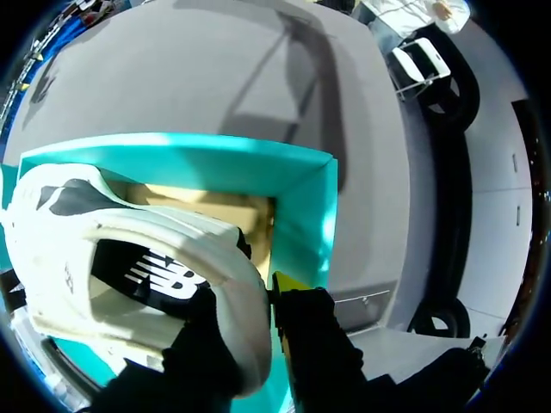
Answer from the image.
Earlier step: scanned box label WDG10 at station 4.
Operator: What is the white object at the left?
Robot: A New Balance shoe
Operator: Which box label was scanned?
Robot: WDG10
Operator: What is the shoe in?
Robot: A teal box
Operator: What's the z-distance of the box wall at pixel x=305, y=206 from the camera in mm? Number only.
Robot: 136
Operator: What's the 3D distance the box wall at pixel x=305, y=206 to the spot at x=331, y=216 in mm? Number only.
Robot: 33
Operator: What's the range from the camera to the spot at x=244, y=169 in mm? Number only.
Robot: 129
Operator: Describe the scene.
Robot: A dark gripper is at a white and black shoe in an open teal box, which rests on a grey surface. A folding chair with a white seat stands in the background at the upper right, and there is clutter at the upper left.
